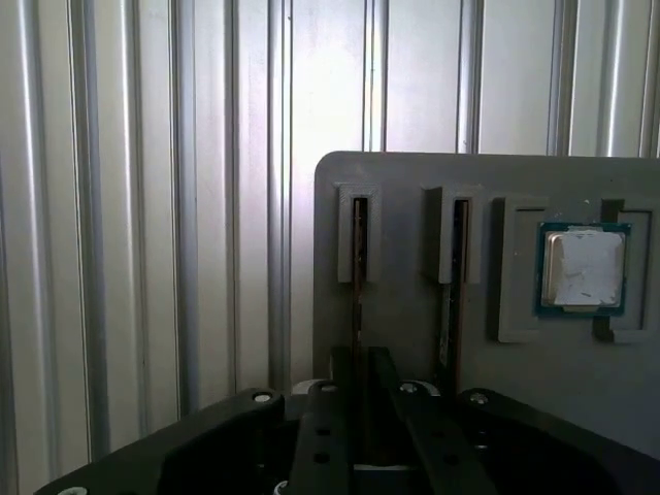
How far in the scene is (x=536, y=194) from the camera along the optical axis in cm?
16.1

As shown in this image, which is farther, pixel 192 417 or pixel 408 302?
pixel 408 302

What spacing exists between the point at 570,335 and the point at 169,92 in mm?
194

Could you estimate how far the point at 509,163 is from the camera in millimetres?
163

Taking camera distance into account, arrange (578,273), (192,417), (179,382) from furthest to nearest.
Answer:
1. (179,382)
2. (578,273)
3. (192,417)

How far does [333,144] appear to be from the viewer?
0.548ft

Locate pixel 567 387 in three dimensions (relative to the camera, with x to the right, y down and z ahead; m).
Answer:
(0.101, 0.057, 0.172)

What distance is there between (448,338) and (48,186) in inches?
6.81

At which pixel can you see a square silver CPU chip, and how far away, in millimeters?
(583, 268), 155 millimeters

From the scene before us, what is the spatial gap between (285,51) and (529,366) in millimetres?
165

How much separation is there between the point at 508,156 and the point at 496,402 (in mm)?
101

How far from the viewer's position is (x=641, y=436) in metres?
0.175

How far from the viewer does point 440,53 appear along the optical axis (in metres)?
0.165

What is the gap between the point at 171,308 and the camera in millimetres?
173

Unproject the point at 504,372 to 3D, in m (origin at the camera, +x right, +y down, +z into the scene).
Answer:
(0.073, 0.051, 0.170)

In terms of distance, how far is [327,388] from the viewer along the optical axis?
0.119 metres

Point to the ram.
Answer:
[358,262]

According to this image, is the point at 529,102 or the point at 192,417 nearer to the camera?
the point at 192,417

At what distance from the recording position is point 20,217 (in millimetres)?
168

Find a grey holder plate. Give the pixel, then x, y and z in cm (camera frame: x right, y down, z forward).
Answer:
[403, 195], at (2.9, -2.2, 16.1)
